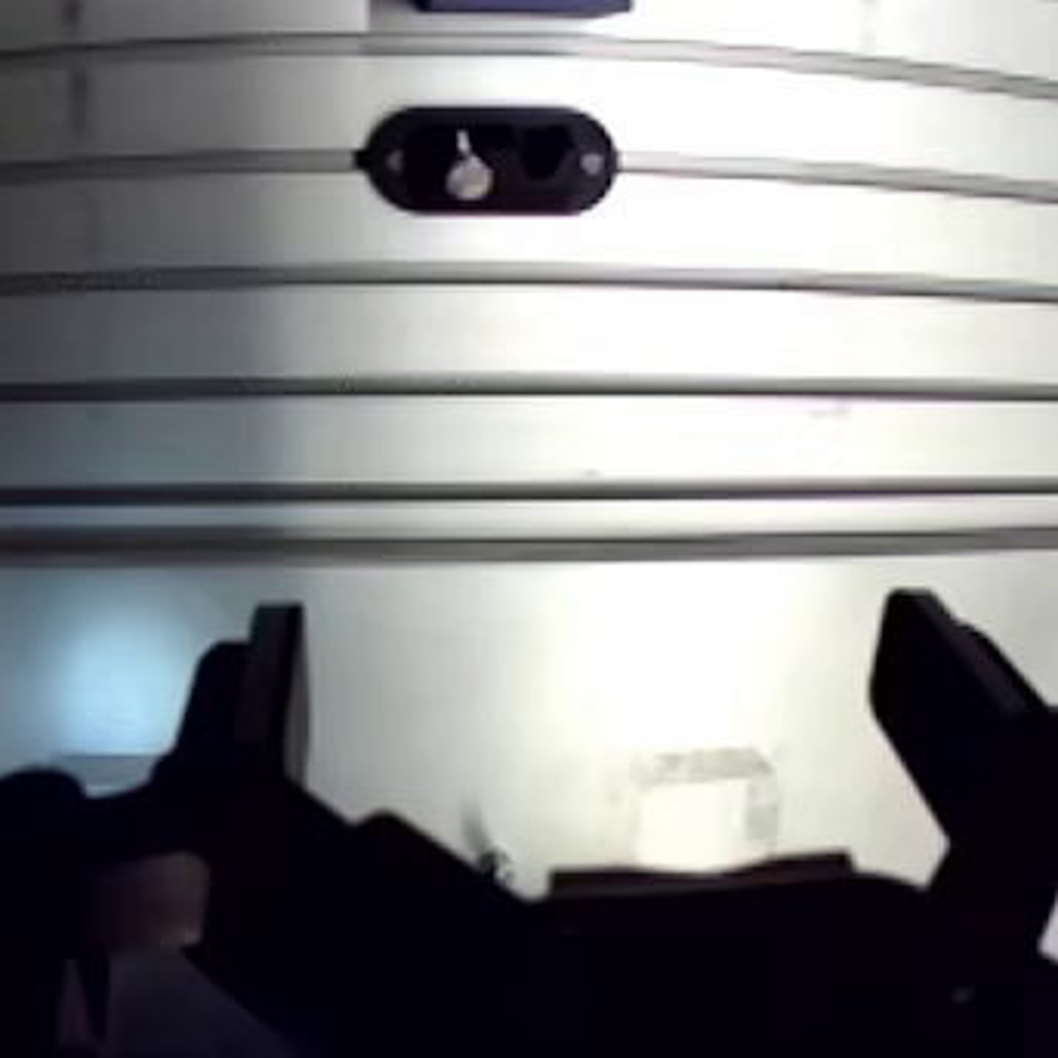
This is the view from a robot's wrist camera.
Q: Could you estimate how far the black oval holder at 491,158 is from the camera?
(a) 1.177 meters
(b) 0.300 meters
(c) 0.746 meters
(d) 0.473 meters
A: (d)
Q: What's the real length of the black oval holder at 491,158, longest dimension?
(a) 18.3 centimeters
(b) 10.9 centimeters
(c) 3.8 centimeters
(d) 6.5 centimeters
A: (b)
